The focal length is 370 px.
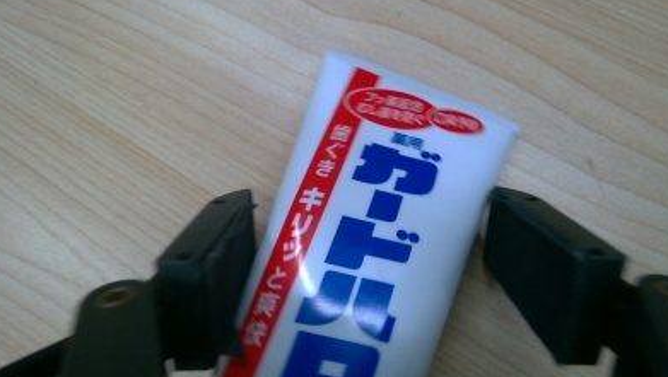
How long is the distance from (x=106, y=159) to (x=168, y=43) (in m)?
0.042

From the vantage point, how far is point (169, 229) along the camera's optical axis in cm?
11.0

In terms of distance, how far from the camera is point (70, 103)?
0.118 metres

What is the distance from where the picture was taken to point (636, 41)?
12.0 centimetres

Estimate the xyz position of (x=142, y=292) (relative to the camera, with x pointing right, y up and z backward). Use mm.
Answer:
(-32, -17, -63)

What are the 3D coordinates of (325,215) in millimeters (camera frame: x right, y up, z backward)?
(-2, -7, -94)

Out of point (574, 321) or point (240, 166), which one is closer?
point (574, 321)

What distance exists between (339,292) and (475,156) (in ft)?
0.161

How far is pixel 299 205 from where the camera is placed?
0.315 ft

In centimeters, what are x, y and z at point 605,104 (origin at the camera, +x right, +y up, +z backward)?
(8.7, 2.7, -11.6)

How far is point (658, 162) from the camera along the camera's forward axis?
0.367 feet

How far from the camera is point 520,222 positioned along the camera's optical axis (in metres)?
0.076

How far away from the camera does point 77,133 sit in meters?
0.116

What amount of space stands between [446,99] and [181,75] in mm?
83

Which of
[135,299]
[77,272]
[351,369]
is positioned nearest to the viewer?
[135,299]

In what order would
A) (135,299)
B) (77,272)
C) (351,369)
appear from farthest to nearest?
1. (77,272)
2. (351,369)
3. (135,299)

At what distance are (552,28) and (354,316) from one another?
0.372 ft

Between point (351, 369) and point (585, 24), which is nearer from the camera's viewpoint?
point (351, 369)

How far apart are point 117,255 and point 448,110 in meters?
0.104

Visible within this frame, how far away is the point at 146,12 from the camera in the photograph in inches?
4.90

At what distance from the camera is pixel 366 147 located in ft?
0.323

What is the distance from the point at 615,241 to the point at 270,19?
0.128 metres

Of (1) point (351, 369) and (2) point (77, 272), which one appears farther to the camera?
(2) point (77, 272)
